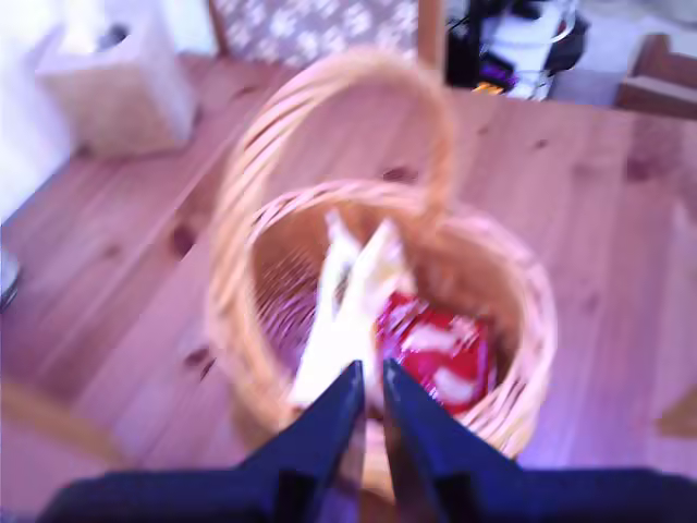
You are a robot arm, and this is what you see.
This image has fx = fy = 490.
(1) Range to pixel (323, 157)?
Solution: ~552 mm.
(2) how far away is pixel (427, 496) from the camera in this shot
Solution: ~79 mm.
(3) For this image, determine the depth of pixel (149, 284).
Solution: ~479 mm.
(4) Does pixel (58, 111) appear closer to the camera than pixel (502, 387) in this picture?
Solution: No.
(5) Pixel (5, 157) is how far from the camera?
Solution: ~545 mm.
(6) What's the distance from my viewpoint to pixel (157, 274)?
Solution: ~485 mm.
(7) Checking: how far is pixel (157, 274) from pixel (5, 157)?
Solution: ~238 mm.
